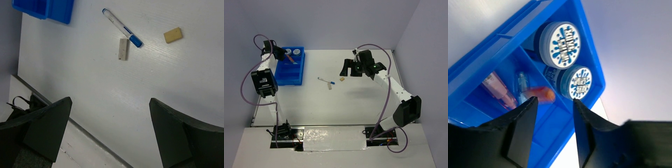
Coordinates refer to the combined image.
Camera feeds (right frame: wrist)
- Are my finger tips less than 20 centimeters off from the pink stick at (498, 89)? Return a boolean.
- true
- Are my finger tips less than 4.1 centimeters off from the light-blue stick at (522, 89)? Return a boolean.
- false
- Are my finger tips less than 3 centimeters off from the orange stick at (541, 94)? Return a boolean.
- false
